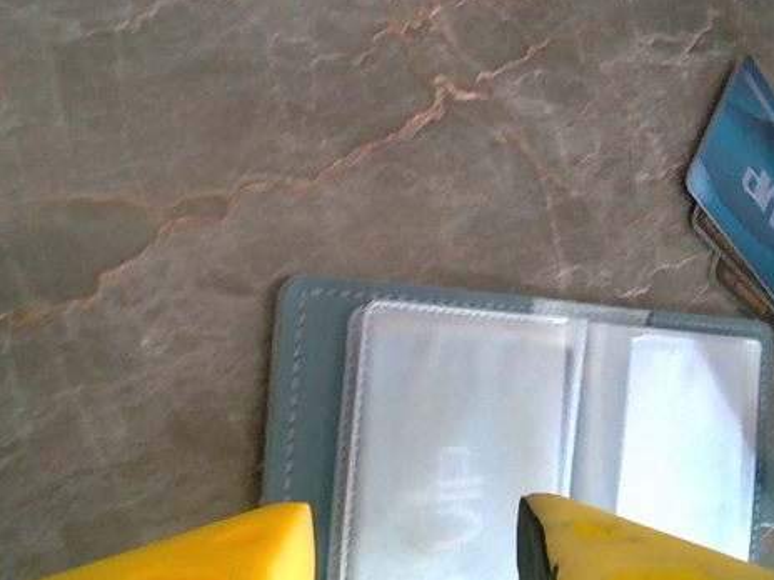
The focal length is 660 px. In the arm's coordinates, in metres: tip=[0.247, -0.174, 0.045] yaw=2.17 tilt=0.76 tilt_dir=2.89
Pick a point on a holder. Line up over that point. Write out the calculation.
Holder: at (306, 389)
Where the gripper would land: (319, 484)
Gap right in the picture ≈ -0.002 m
Gap up in the picture ≈ 0.017 m
Picture right, in the arm's axes = (cos(yaw), sin(yaw)) = (cos(2.17), sin(2.17)) = (-0.564, 0.826)
Picture up, in the arm's axes = (-sin(yaw), cos(yaw)) = (-0.826, -0.564)
Move = gap right × picture right + gap up × picture up = -0.002 × (-0.564, 0.826) + 0.017 × (-0.826, -0.564) = (-0.013, -0.011) m
New position = tip + move = (0.247, -0.174) + (-0.013, -0.011) = (0.234, -0.185) m
Distance to move = √((-0.013)² + (-0.011)²) = 0.017 m
Lined up before moving (within 0.02 m)? 0.017 < 0.02, so yes
